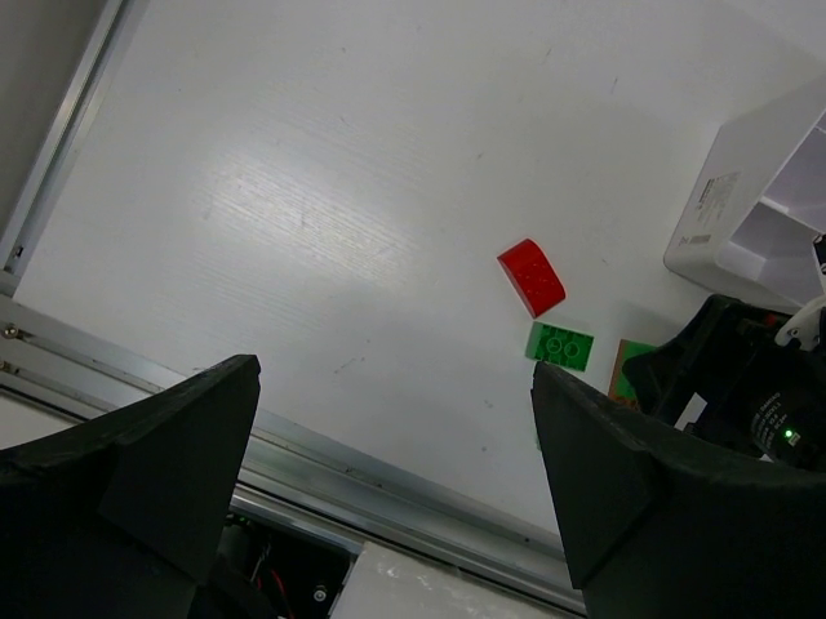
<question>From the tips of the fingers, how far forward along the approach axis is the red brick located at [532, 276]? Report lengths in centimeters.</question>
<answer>21.0cm</answer>
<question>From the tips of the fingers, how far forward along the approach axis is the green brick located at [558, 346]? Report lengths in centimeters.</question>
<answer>16.7cm</answer>
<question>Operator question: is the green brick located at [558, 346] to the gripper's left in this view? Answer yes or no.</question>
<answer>No</answer>
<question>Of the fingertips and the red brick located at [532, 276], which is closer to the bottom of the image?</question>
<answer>The fingertips</answer>
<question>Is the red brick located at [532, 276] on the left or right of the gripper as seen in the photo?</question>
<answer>Right</answer>
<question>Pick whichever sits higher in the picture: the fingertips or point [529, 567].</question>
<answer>The fingertips</answer>
